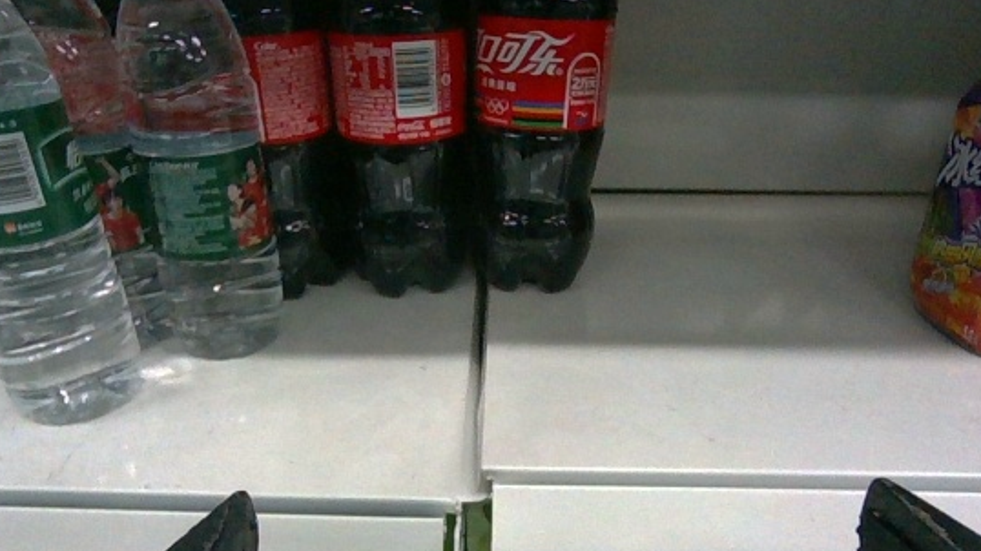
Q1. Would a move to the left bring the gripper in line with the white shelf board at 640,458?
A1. No

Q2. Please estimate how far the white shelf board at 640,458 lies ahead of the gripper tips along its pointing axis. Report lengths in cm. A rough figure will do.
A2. Roughly 18 cm ahead of the tips.

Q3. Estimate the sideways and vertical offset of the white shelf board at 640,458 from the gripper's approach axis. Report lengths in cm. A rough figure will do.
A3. Move 6 cm to the right and 13 cm down.

